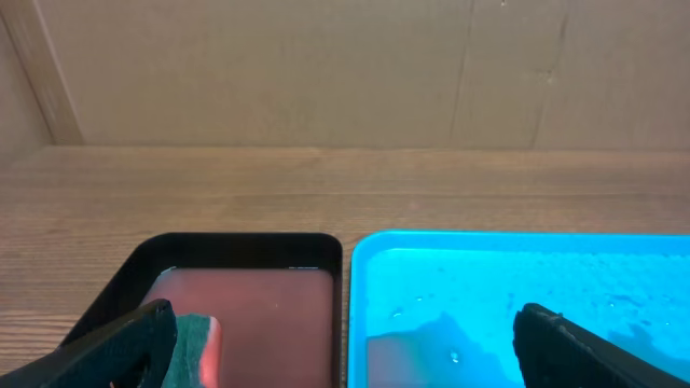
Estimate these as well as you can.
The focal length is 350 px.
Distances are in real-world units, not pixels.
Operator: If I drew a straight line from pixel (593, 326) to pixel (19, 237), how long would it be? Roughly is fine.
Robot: 589 mm.
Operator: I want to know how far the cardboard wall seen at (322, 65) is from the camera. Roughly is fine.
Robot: 563 mm.
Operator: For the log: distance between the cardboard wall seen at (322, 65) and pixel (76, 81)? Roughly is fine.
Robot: 423 mm.
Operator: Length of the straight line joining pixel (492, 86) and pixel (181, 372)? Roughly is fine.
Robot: 570 mm.
